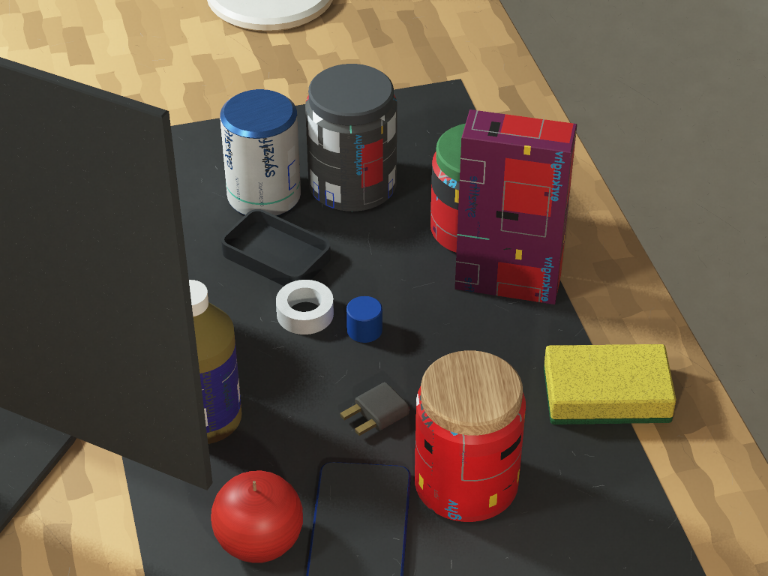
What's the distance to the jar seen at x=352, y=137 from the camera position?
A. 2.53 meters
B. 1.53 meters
B

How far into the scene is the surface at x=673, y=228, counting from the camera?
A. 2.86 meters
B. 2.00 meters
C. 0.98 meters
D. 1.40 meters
A

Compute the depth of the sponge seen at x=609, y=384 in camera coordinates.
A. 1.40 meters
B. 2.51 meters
A

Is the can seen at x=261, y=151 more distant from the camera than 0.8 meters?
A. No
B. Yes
B

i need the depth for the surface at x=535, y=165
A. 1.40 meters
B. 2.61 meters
A

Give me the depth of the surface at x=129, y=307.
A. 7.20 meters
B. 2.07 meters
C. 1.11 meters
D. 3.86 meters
C

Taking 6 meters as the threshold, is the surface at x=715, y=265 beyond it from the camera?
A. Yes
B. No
B

